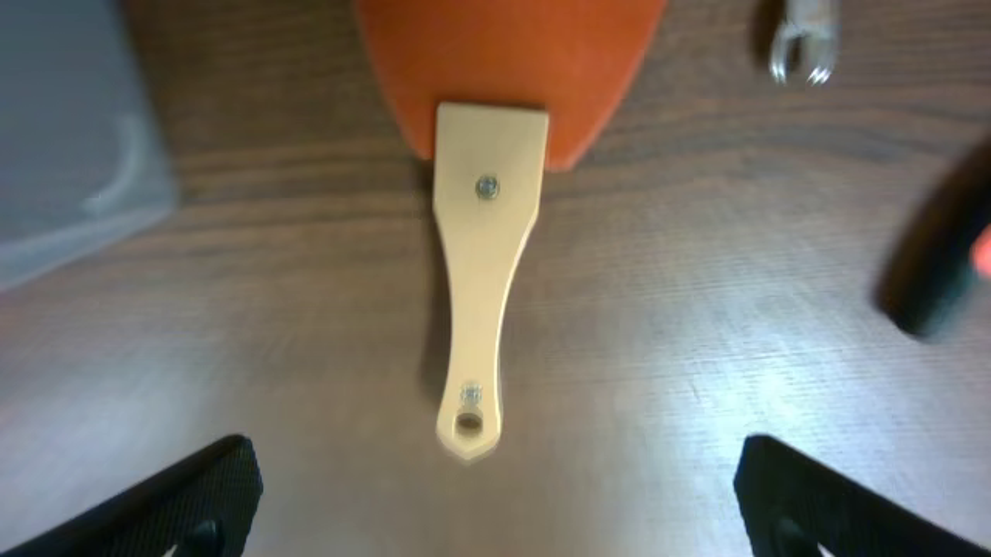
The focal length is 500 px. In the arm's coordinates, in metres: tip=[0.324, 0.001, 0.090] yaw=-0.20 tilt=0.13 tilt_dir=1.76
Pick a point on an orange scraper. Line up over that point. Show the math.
Orange scraper: at (507, 71)
Where the gripper would land: (503, 305)
Offset right in the image ≈ 0.000 m
Offset up in the image ≈ 0.076 m
Image right, in the arm's axes = (cos(yaw), sin(yaw)) = (cos(-0.20), sin(-0.20)) = (0.980, -0.199)
Image up, in the arm's axes = (-sin(yaw), cos(yaw)) = (0.199, 0.980)
Move = offset right × image right + offset up × image up = 0.000 × (0.980, -0.199) + 0.076 × (0.199, 0.980) = (0.015, 0.074) m
Goal = tip + move = (0.324, 0.001) + (0.015, 0.074) = (0.339, 0.075) m
Length of the move = √(0.015² + 0.074²) = 0.076 m
Lined up already (within 0.02 m)? 0.076 ≥ 0.02, so no
